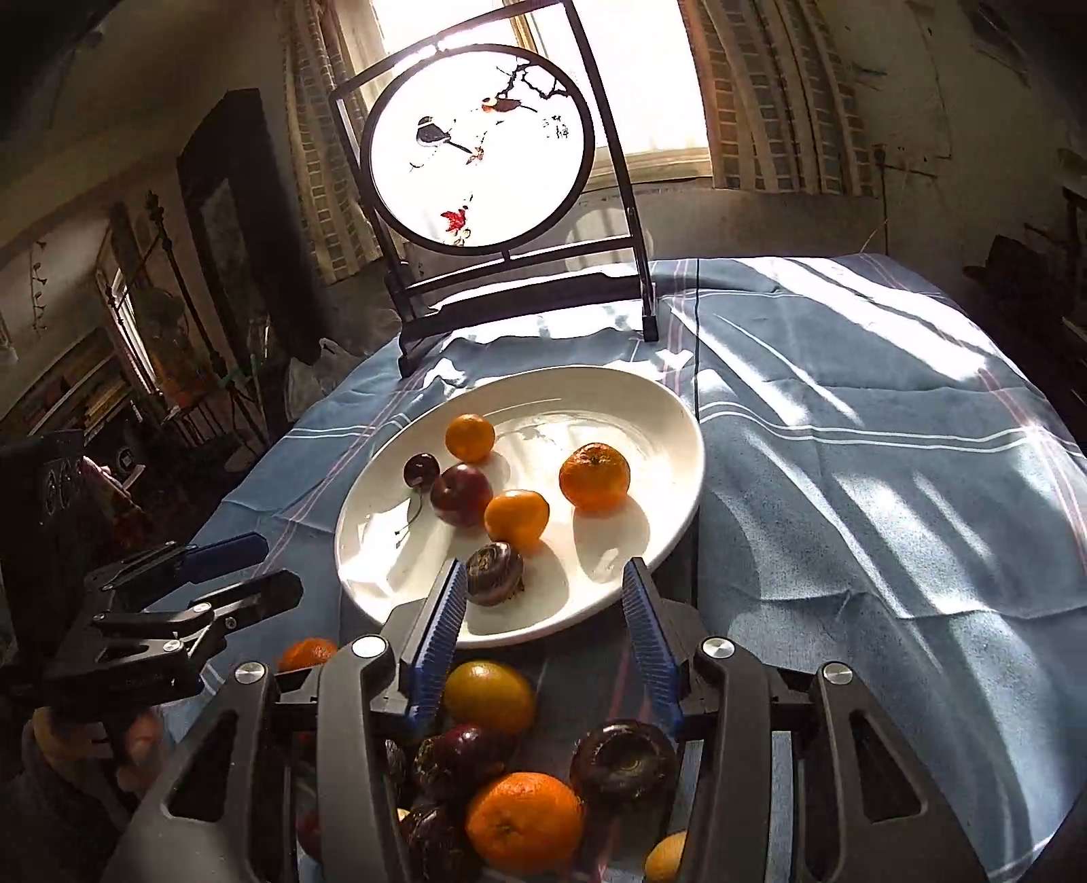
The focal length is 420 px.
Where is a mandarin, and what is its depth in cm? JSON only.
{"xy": [593, 476], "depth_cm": 24.2}
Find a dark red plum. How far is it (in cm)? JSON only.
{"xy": [460, 494], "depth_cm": 26.1}
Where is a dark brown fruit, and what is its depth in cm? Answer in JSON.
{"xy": [495, 572], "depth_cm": 20.6}
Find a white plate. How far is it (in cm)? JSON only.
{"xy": [651, 515], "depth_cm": 23.9}
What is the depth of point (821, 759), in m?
0.047
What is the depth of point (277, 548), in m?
0.327
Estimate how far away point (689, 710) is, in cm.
6.4
